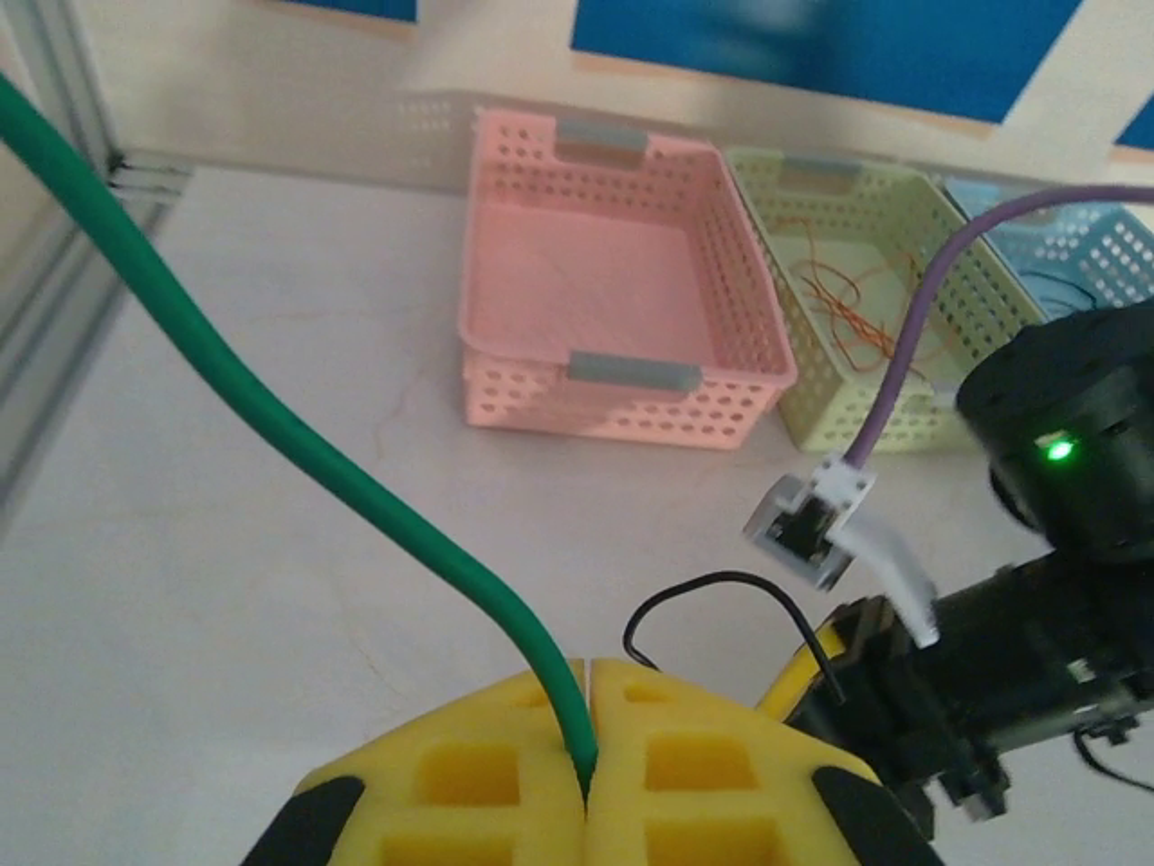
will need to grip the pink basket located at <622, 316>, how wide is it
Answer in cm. 23.8
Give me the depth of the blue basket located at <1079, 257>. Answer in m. 0.731
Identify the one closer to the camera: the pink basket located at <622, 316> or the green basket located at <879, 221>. pink basket
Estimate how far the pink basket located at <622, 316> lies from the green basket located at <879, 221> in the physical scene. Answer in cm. 31.0
